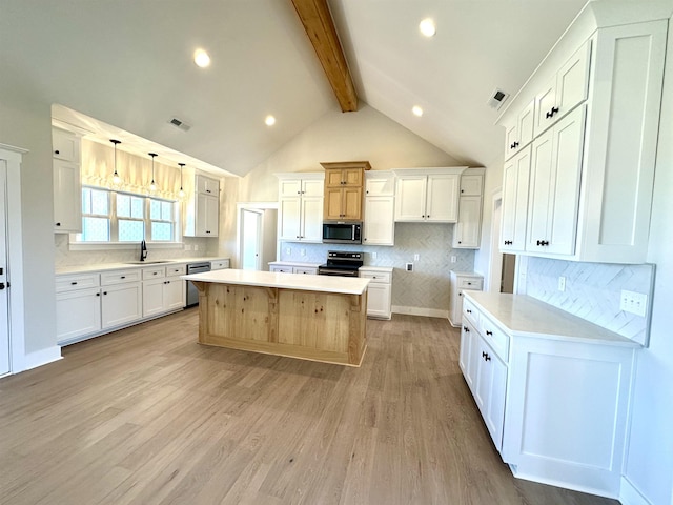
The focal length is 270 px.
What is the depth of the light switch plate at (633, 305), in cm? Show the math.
Edges: (620, 300), (647, 306)
Real size: about 15.5 cm
Apparent size = sqrt((647 - 620)^2 + (306 - 300)^2) = 28 px
Depth = focal length * real size / apparent size = 270 * 15.5 / 28 = 149.5 cm
